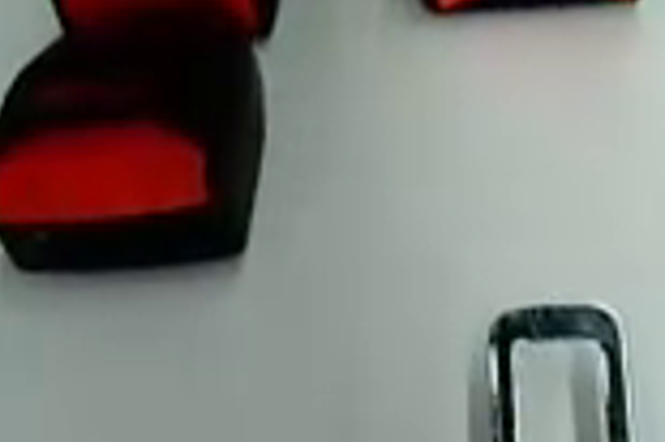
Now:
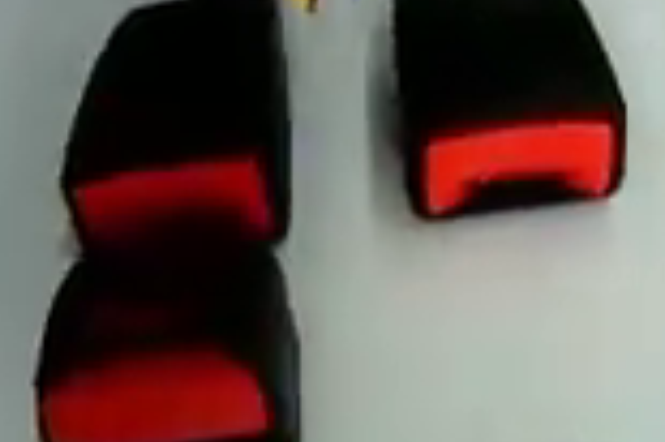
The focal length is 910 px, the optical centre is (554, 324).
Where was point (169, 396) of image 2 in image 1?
[113, 168]
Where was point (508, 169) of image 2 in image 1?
out of view
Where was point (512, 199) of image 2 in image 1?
out of view
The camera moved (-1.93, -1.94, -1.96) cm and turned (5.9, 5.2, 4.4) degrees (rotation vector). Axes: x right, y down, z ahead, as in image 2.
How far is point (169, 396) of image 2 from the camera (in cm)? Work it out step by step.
Same point in image 1: (113, 168)
Lens distortion: too large to triangulate
Estimated depth ≈ 15.6 cm
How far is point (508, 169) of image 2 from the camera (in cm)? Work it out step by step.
Same point in image 1: out of view, so can't triangulate
Estimated depth ≈ 20.1 cm
